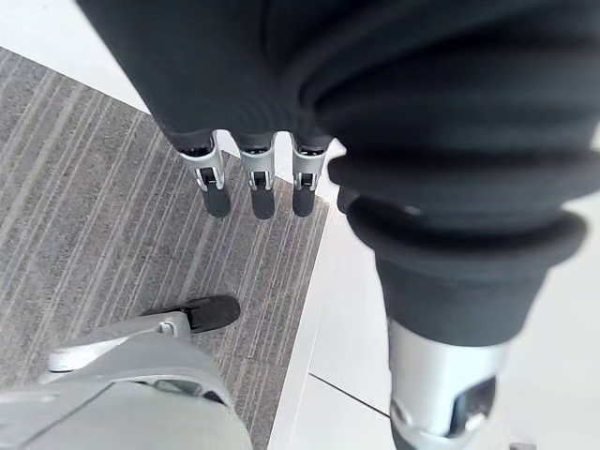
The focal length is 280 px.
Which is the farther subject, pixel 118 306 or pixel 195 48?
pixel 118 306

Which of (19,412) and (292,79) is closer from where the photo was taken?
(292,79)

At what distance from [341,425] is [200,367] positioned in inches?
13.12

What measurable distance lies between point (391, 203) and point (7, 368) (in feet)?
2.194

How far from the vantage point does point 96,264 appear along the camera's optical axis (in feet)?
1.704

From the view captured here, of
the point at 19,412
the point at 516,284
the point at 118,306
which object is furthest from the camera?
the point at 118,306

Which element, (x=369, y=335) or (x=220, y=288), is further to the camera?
(x=220, y=288)

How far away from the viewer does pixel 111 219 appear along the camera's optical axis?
1.765ft

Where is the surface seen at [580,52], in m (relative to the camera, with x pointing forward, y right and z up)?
(0.042, 0.041, 0.027)

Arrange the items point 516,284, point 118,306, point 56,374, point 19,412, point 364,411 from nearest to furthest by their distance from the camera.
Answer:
point 516,284 → point 19,412 → point 56,374 → point 364,411 → point 118,306

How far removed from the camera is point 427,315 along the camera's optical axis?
0.201ft

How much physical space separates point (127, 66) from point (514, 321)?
0.349ft

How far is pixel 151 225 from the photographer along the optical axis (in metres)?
0.563

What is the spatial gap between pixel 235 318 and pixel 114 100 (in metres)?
0.503

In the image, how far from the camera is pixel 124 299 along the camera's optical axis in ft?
1.736

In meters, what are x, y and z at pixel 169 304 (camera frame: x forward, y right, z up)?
(0.558, -0.274, -0.142)

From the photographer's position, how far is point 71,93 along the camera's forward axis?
21.16 inches

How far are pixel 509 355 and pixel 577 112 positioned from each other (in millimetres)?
275

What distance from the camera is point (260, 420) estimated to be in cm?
59.2

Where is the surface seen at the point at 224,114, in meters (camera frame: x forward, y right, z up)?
(0.082, -0.024, 0.034)

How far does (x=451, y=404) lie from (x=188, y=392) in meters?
0.145

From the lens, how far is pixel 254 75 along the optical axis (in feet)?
0.218

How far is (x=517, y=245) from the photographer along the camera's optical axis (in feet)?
0.180
